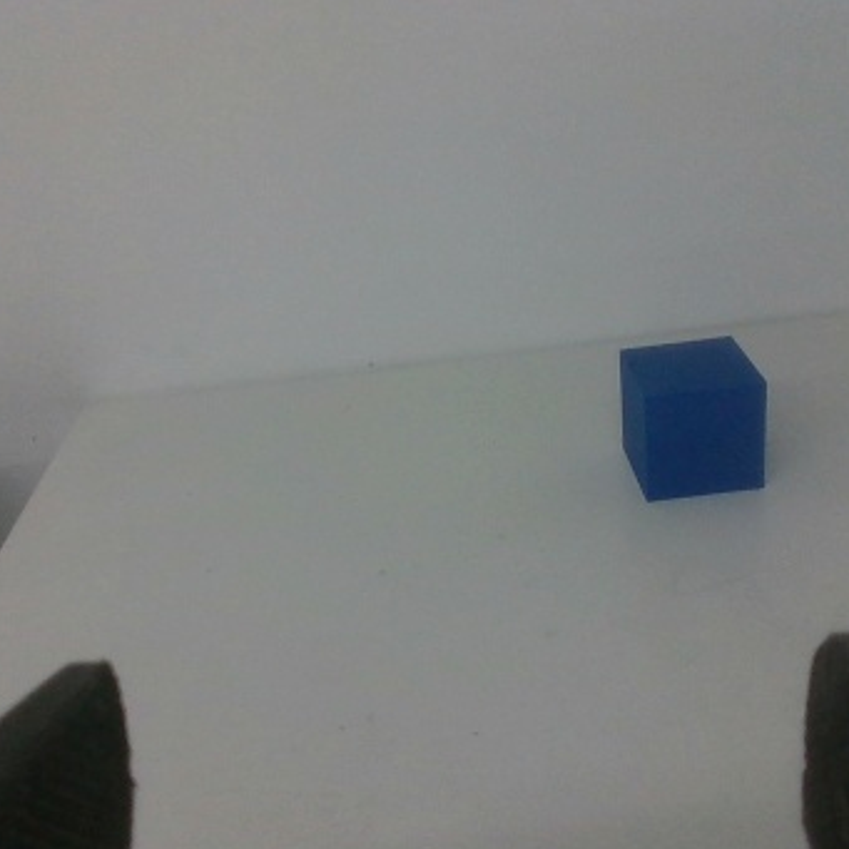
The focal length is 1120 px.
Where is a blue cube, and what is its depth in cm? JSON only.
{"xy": [695, 389], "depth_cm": 46.2}
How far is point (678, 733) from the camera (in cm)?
36.3
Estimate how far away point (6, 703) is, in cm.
42.5
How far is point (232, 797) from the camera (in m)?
0.364
